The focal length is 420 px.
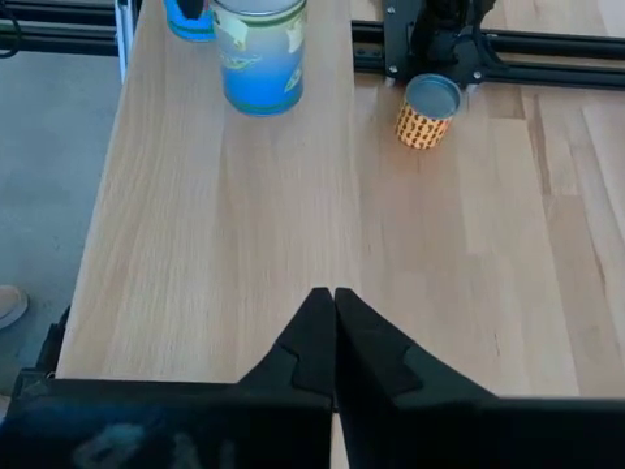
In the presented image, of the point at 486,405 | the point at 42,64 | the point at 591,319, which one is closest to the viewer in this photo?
the point at 486,405

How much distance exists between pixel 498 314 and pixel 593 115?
31.3 centimetres

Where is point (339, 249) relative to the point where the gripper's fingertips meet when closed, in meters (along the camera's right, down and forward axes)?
(0.013, -0.007, 0.192)

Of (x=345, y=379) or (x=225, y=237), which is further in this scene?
(x=225, y=237)

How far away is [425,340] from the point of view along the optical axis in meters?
0.430

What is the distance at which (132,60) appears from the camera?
35.8 cm

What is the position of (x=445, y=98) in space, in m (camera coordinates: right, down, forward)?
(0.150, -0.154, 0.482)

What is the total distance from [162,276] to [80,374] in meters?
0.078

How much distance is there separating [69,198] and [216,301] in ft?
4.176

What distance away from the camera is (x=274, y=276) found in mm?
291

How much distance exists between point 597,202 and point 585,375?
8.04 inches

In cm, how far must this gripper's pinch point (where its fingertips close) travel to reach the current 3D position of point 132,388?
17.2

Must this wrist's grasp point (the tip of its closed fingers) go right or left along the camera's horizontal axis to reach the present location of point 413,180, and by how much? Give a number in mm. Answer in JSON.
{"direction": "right", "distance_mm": 113}

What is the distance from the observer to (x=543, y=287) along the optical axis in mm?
460

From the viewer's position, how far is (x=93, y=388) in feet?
0.742

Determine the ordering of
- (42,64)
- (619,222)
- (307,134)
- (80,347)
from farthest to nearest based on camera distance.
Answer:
(42,64) > (619,222) > (307,134) > (80,347)

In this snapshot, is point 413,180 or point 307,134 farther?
point 413,180

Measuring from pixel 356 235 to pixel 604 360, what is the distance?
31.4 cm

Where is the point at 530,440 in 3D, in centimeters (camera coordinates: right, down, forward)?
(1.8, 1.7, 3.5)

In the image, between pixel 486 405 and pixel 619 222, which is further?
pixel 619 222

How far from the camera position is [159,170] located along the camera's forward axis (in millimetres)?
319

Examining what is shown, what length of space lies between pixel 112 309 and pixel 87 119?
141.9cm

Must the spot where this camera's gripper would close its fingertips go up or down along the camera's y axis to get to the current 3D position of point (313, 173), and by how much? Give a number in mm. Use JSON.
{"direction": "up", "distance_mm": 64}

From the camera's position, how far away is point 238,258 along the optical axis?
0.294m

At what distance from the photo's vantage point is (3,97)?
146.6cm

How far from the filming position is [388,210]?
1.593 feet

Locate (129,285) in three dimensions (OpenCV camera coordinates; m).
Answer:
(-0.125, 0.035, 0.282)
